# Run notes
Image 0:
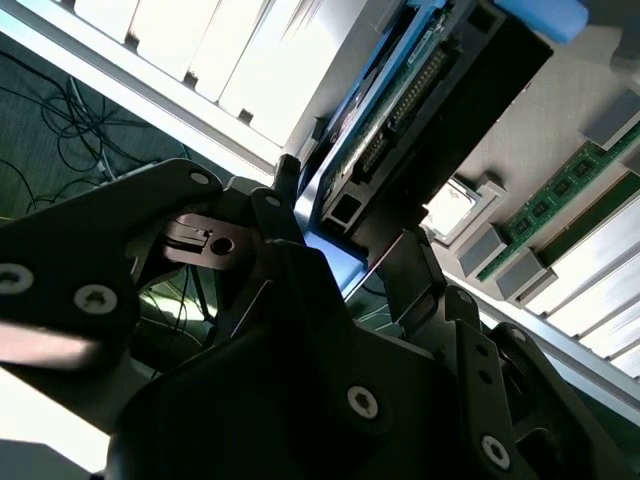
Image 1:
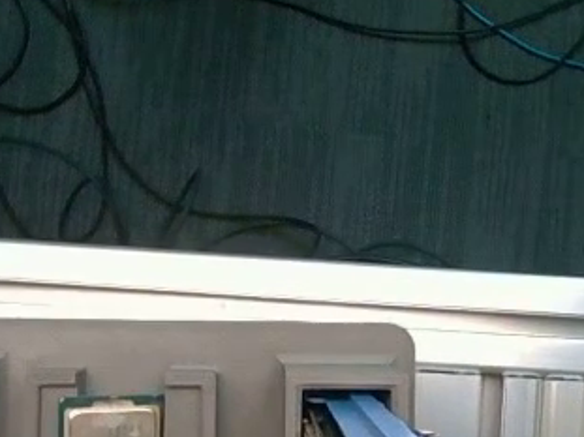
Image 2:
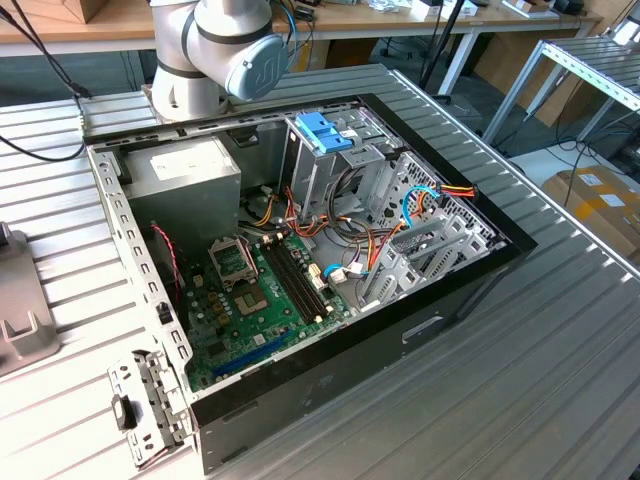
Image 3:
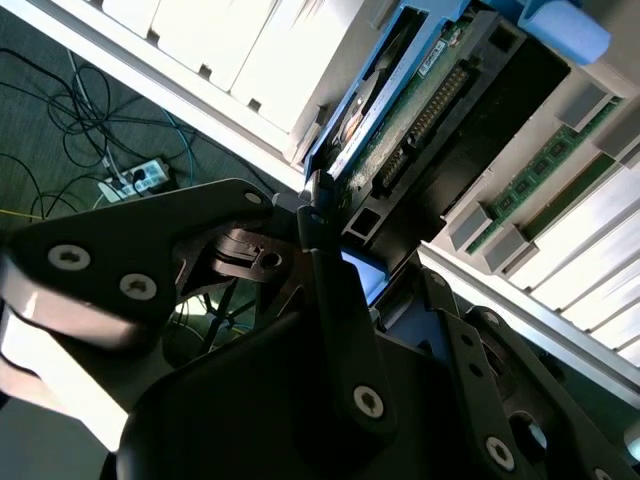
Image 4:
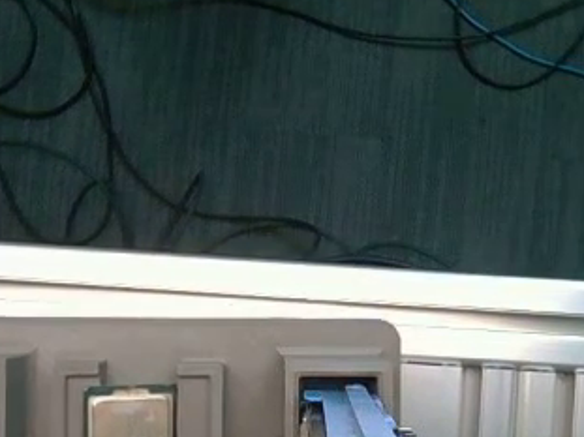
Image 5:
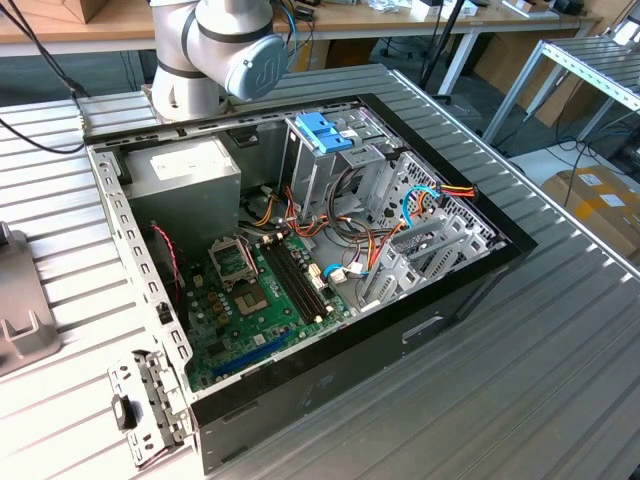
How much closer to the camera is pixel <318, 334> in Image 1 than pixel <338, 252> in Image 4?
88.6 cm
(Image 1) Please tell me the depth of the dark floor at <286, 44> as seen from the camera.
115.7 cm
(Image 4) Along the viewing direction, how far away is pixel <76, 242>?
115.0 cm
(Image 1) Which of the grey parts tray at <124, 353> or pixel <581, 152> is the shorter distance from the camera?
The grey parts tray at <124, 353>
